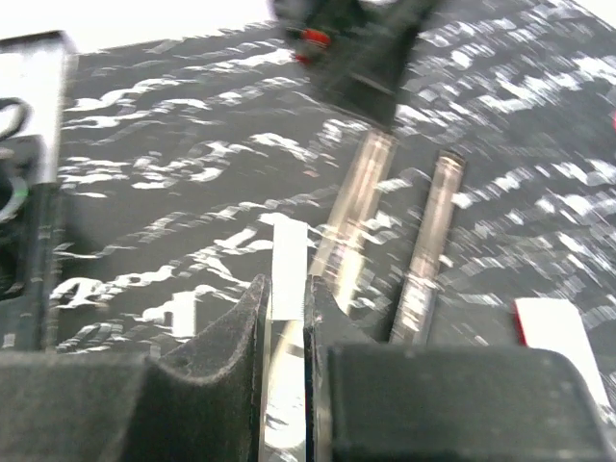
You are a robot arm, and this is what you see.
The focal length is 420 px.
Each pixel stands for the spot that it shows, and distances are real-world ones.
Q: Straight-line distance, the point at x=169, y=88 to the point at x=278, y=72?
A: Just about 130 millimetres.
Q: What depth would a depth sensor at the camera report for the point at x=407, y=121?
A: The depth is 442 millimetres.
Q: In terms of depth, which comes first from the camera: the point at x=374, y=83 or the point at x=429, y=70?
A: I'd say the point at x=374, y=83.
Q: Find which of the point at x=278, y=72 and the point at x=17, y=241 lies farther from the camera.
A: It's the point at x=278, y=72.
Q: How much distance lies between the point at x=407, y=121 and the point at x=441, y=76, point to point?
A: Roughly 97 millimetres in a straight line.
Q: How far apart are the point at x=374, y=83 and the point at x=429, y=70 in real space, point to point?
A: 300 millimetres
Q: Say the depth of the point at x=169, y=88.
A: I'd say 492 millimetres.
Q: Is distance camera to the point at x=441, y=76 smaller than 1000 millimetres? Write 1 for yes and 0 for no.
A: 1
